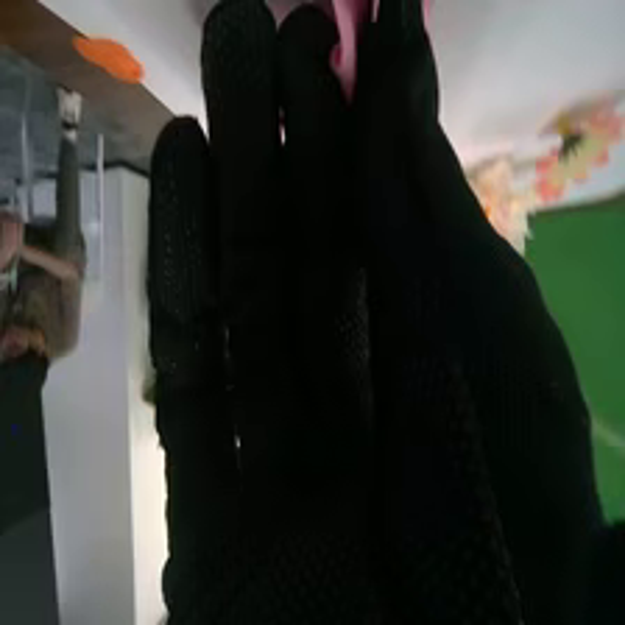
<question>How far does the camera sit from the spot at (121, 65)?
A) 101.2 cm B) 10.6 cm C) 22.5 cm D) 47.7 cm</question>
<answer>B) 10.6 cm</answer>
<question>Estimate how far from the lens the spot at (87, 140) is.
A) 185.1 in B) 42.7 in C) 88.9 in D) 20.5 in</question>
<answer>C) 88.9 in</answer>
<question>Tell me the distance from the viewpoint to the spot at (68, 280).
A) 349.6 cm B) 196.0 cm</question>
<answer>B) 196.0 cm</answer>
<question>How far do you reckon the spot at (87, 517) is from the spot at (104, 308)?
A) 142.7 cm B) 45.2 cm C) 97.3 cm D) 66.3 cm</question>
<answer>C) 97.3 cm</answer>
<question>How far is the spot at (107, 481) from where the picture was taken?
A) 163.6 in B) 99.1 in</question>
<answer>B) 99.1 in</answer>
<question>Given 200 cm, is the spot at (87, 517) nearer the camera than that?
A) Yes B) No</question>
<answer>B) No</answer>
